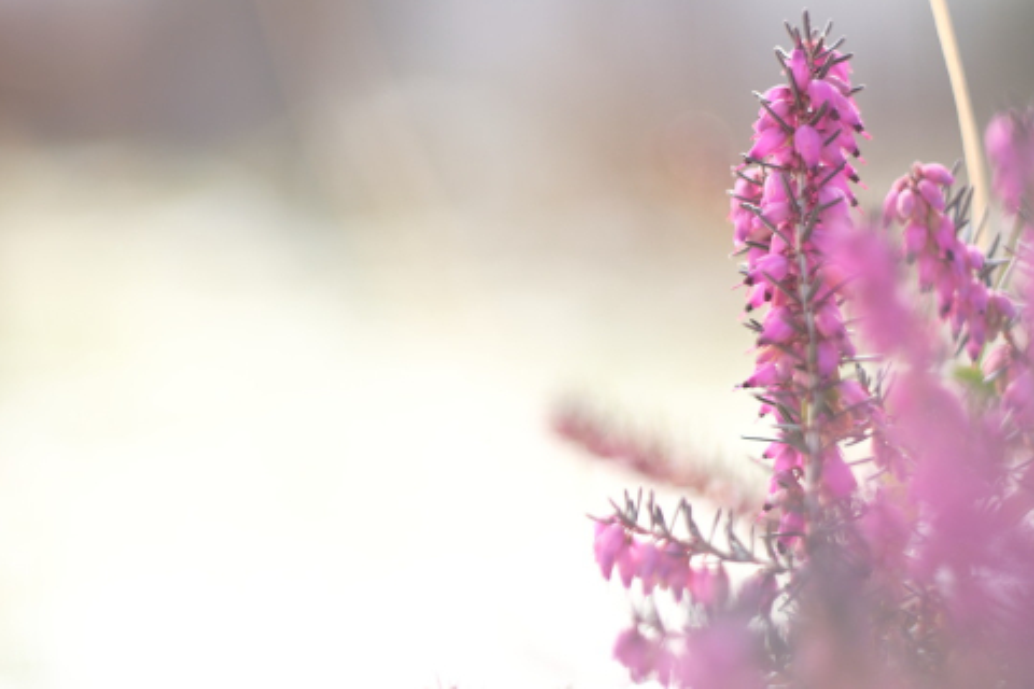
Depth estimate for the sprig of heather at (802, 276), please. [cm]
Approximately 17 cm.
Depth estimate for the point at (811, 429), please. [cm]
Approximately 17 cm.
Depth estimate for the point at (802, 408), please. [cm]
Approximately 17 cm.
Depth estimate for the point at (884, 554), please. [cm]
Approximately 16 cm.
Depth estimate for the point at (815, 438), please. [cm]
Approximately 17 cm.
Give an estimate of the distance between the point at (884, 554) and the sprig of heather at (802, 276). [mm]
Approximately 33 mm.
